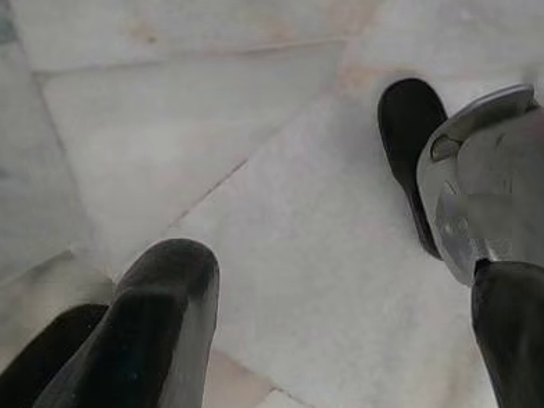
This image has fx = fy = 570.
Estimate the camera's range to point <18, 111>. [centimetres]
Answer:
67.2 centimetres
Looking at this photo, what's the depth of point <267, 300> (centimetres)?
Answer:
65.6 centimetres
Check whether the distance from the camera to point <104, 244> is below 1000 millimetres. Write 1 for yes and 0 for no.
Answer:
1
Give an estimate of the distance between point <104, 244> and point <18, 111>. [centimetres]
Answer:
18.4 centimetres
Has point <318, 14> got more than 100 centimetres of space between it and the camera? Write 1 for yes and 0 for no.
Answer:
0
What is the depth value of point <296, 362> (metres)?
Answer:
0.662 metres
